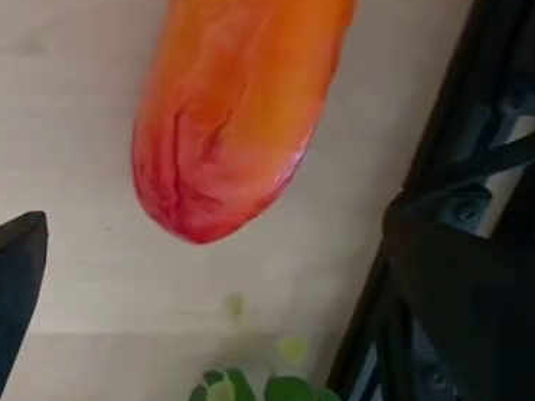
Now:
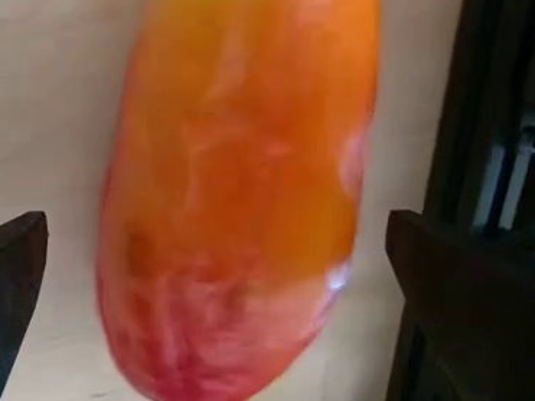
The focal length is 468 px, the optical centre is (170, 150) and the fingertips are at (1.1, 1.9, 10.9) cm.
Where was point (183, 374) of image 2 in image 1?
[176, 191]
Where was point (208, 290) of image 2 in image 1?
[199, 130]
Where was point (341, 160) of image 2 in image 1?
[311, 52]
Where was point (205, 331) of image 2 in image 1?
[193, 160]
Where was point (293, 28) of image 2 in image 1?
out of view
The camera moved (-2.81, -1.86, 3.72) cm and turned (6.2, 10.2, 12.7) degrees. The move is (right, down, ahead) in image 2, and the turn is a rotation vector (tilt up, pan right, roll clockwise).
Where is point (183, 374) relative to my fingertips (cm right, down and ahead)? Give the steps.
In image 1: (176, 191)
Lens distortion: small
With the camera's turn undone = (176, 191) rotated by (-6.2, -10.2, -12.7) degrees = (107, 250)
Parallax in y = 250 - 374 = -124 px
Pixels from centre = 250 - 150 = 100 px
Depth = (focal length * move down - pixels from centre * move ahead) / parallax = (468 * (-1.86) - 100 * 3.72) / (-124) = (-870.48 - 372) / (-124) = -1242.48 / (-124) = 10.0 cm
Right of the camera = (x - centre x) * depth / focal length = (183 - 170) * 10.0 / 468 = 0.3 cm
Down from the camera = (y - centre y) * depth / focal length = (374 - 150) * 10.0 / 468 = 4.8 cm
Offset = (right, down, depth) - fingertips = (0.3, 4.8, 10.0) - (1.1, 1.9, 10.9) = (-0.8, 2.9, -0.9) cm
If I closed now, would that point be between the fingertips? no
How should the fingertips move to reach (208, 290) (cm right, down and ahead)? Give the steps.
In image 1: (199, 130)
Lens distortion: small
With the camera's turn undone = (199, 130) rotated by (-6.2, -10.2, -12.7) degrees = (116, 184)
Parallax in y = 184 - 290 = -106 px
Pixels from centre = 184 - 150 = 34 px
Depth = (focal length * move down - pixels from centre * move ahead) / parallax = (468 * (-1.86) - 34 * 3.72) / (-106) = (-870.48 - 126.48) / (-106) = -996.96 / (-106) = 9.4 cm
Right of the camera = (x - centre x) * depth / focal length = (208 - 170) * 9.4 / 468 = 0.8 cm
Down from the camera = (y - centre y) * depth / focal length = (290 - 150) * 9.4 / 468 = 2.8 cm
Offset = (right, down, depth) - fingertips = (0.8, 2.8, 9.4) - (1.1, 1.9, 10.9) = (-0.3, 0.9, -1.5) cm
If I closed now, would that point be between the fingertips? yes
